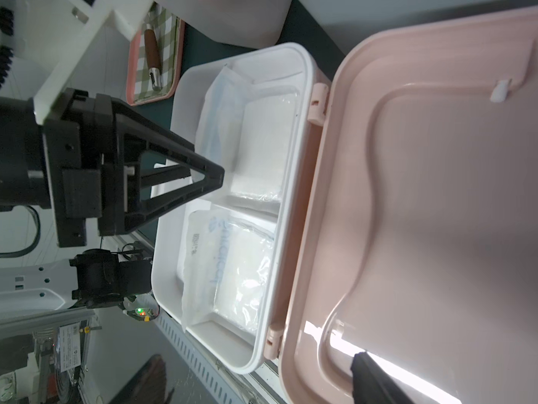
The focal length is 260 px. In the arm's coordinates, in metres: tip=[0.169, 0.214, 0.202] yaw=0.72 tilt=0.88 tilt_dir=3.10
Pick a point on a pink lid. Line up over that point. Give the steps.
Pink lid: pixel (454, 274)
Where the gripper would land: (353, 320)
Error right in the image ~ 0.055 m
Error up in the image ~ 0.031 m
Image right, in the arm's axes = (cos(yaw), sin(yaw)) = (cos(0.72), sin(0.72)) = (0.752, 0.659)
Image up, in the arm's axes = (-sin(yaw), cos(yaw)) = (-0.659, 0.752)
Move = error right * image right + error up * image up = 0.055 * (0.752, 0.659) + 0.031 * (-0.659, 0.752) = (0.021, 0.060) m
New position = tip + move = (0.169, 0.214) + (0.021, 0.060) = (0.190, 0.274) m
Length of the move = sqrt(0.021**2 + 0.060**2) = 0.064 m
Lined up before moving (within 0.02 m)? 0.064 >= 0.02, so no
